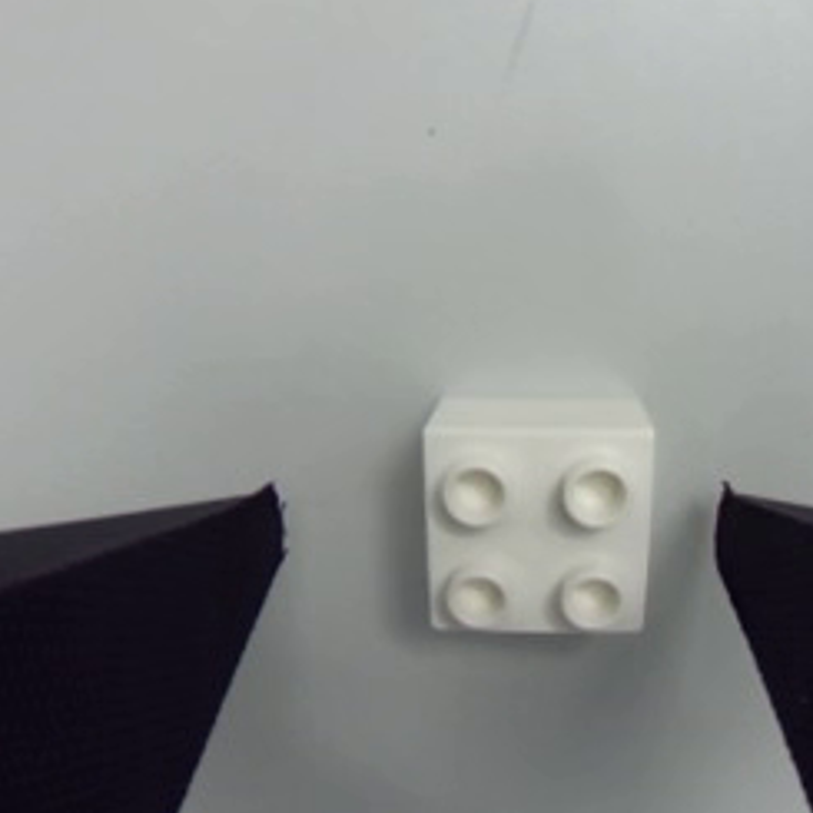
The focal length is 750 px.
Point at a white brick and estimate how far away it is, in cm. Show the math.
Location: (535, 512)
Endpoints: (426, 514), (652, 514)
Size in pixels = 652 - 426 = 226 px
Real size ≈ 3.2 cm
Depth = focal length × real size / size in pixels = 750 × 3.2 / 226 = 10.6 cm
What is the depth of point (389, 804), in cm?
13.2
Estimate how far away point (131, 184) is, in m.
0.12
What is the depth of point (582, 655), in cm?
12.4
